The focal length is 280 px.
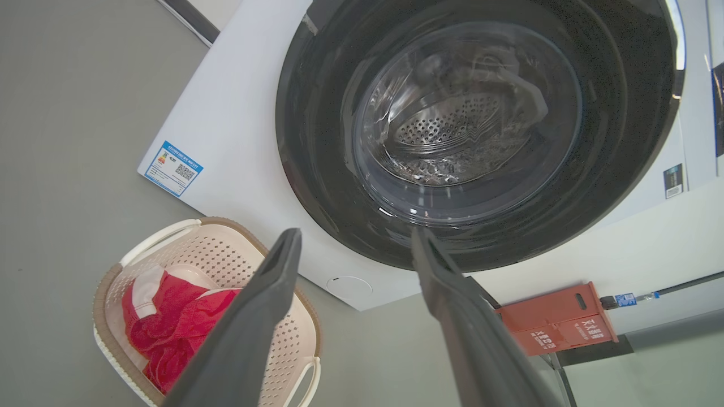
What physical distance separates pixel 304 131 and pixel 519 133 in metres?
0.320

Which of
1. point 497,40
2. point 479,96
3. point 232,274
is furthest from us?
point 232,274

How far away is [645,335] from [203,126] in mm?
2203

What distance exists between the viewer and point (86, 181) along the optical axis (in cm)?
43.8

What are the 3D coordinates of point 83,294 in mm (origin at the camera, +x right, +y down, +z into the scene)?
(-390, 145, 370)

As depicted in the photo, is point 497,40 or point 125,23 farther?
point 125,23

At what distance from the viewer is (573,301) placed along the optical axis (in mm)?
1149

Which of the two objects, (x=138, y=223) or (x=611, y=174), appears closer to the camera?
(x=611, y=174)

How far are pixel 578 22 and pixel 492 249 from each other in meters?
0.338

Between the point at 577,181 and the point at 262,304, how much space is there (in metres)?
0.453

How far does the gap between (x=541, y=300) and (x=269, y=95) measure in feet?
4.697

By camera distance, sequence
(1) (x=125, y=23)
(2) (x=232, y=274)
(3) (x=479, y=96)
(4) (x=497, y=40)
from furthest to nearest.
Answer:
1. (1) (x=125, y=23)
2. (2) (x=232, y=274)
3. (3) (x=479, y=96)
4. (4) (x=497, y=40)

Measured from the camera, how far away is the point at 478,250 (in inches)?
18.89

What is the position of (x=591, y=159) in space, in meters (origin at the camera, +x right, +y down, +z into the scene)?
(0.306, -0.044, 0.355)

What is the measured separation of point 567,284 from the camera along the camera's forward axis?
1.163m

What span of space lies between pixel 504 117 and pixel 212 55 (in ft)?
1.346

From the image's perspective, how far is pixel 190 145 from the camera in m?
0.436

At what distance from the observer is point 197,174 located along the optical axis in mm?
473

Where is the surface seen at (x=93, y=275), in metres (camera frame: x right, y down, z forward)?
(-0.393, 0.122, 0.389)

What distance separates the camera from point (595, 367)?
1.534 m

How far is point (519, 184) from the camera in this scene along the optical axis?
443 mm

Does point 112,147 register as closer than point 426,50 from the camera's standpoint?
No

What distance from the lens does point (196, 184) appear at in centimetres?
48.7
